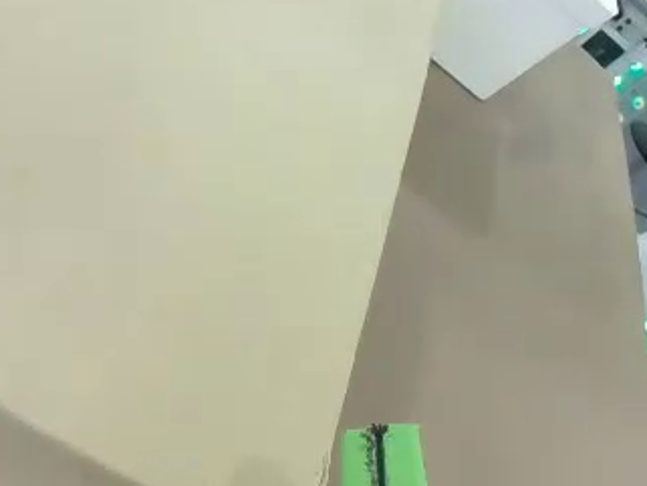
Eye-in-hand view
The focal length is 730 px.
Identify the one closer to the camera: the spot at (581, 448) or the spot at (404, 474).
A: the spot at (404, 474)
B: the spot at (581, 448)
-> A: the spot at (404, 474)
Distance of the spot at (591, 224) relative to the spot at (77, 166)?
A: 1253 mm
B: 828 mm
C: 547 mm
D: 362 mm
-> C: 547 mm
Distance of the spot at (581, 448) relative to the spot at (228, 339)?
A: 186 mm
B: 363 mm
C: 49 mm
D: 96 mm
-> B: 363 mm
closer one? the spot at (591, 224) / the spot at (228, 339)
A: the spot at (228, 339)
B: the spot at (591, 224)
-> A: the spot at (228, 339)
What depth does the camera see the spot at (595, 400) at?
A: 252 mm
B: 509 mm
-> B: 509 mm
